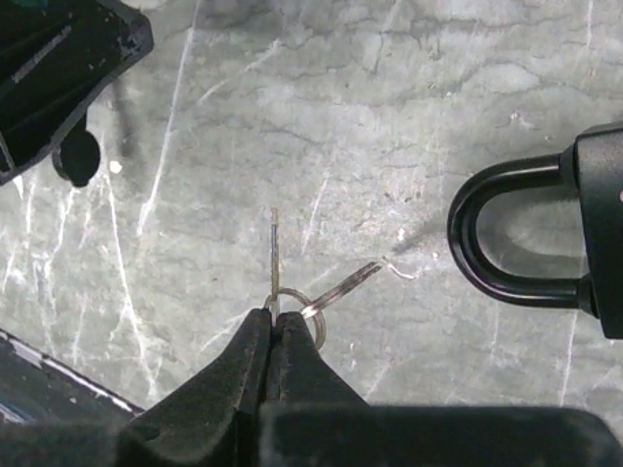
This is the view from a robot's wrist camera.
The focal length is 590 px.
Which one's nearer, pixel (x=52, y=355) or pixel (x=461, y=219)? pixel (x=461, y=219)
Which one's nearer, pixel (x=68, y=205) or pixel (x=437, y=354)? pixel (x=437, y=354)
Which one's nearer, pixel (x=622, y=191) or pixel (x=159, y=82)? pixel (x=622, y=191)
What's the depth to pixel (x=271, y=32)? 8 inches
